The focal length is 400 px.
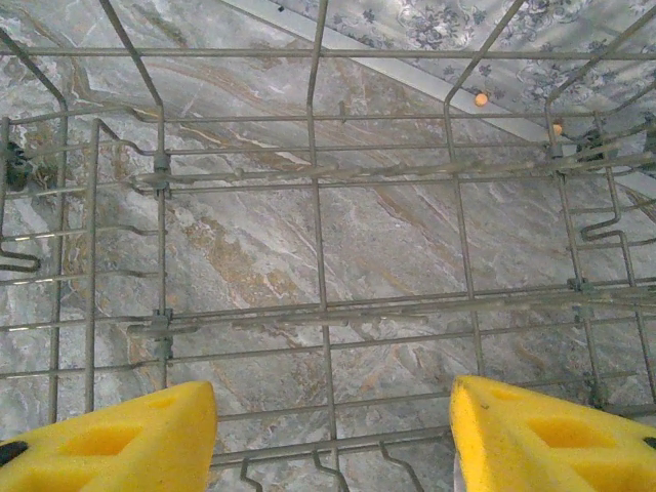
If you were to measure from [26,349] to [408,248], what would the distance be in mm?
295

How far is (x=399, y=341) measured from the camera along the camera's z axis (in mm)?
315

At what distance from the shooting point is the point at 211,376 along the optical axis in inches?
11.59

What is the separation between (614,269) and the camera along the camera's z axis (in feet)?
1.15

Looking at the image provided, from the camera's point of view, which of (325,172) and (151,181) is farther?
(325,172)

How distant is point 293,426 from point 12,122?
0.32m

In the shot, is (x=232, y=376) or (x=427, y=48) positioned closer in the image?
(x=232, y=376)

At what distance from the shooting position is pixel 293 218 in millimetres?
326

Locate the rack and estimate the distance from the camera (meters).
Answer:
[320, 256], 0.309 meters

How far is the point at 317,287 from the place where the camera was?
317mm

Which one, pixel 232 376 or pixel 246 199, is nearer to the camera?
pixel 232 376

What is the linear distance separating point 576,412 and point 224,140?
0.32 m

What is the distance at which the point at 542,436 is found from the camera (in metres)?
0.07

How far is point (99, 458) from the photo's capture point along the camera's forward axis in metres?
0.06

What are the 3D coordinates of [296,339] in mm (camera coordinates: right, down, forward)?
(-25, 71, 307)

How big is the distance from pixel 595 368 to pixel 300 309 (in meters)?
0.24

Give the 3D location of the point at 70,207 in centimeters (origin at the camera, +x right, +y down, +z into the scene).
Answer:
(-20.0, -3.0, 30.7)

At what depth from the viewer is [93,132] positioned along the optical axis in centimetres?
27.1
